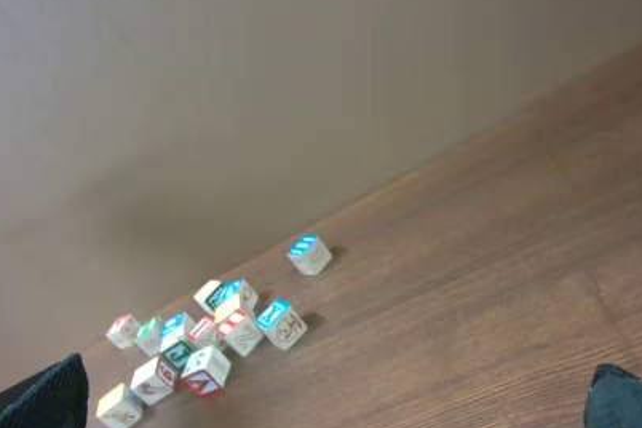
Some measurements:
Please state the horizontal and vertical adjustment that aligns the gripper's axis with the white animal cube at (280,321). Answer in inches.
Left: 2.0 inches and down: 8.6 inches.

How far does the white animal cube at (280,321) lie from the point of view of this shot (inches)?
18.1 inches.

